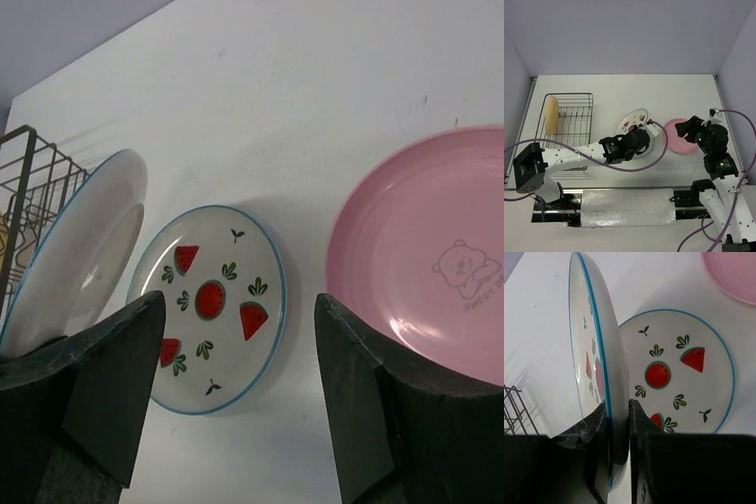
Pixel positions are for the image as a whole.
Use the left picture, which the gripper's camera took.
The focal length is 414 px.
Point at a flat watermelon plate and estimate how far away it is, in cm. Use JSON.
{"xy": [208, 299], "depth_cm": 41.5}
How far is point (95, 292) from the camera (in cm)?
30.5
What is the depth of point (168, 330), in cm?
43.4
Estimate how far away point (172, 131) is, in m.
0.531
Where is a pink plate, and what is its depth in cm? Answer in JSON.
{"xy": [465, 242], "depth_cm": 29.9}
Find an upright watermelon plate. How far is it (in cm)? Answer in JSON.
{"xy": [77, 263], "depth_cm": 25.0}
